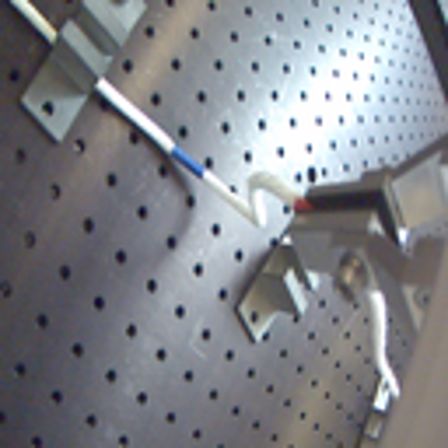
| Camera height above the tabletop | 8.2 inches |
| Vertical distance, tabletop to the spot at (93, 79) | 0.8 inches |
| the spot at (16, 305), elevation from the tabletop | 0.0 inches |
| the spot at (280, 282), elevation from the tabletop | 0.9 inches |
